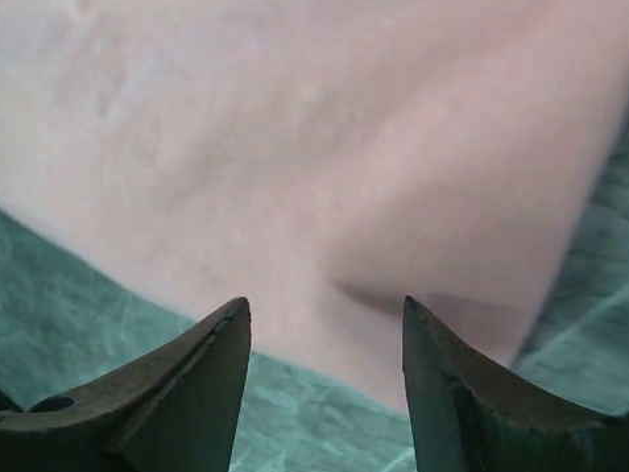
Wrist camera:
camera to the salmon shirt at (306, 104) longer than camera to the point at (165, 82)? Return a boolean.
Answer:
false
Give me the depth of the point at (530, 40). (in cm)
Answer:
11.7 cm.
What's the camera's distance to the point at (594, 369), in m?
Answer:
0.155 m from the camera.
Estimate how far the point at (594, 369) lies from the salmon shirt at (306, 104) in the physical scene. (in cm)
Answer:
Around 11.9 cm, point to point.
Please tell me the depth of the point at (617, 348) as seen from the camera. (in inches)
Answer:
The depth is 5.8 in.
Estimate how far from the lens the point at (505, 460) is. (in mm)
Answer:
The point at (505, 460) sits about 52 mm away.
